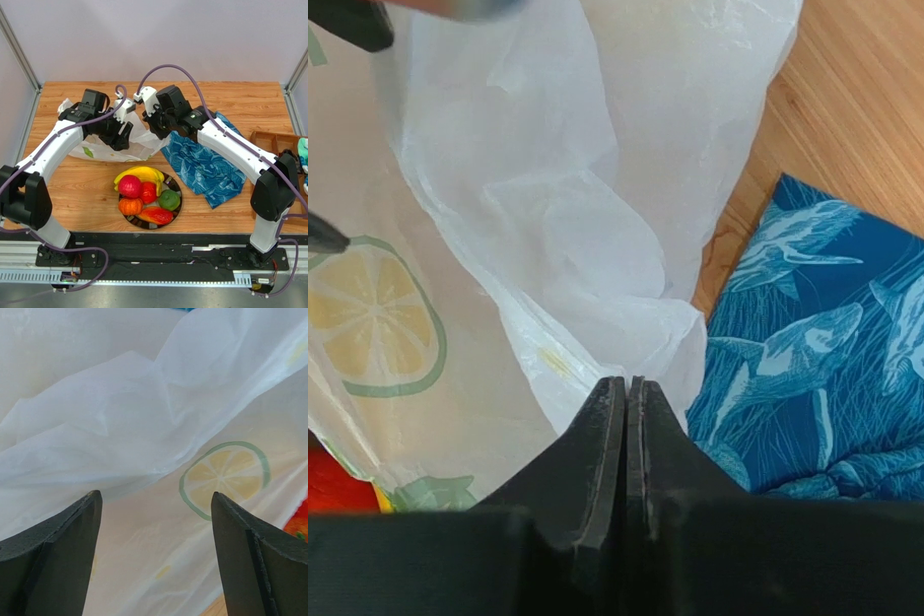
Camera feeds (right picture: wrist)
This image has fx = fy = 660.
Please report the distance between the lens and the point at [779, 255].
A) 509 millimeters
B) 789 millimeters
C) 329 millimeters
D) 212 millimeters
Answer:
C
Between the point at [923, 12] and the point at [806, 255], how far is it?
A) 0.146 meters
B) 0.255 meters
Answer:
A
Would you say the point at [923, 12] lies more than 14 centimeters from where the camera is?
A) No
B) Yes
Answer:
B
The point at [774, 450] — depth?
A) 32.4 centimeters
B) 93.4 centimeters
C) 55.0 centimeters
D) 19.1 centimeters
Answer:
A
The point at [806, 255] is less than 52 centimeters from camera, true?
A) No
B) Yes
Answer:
B
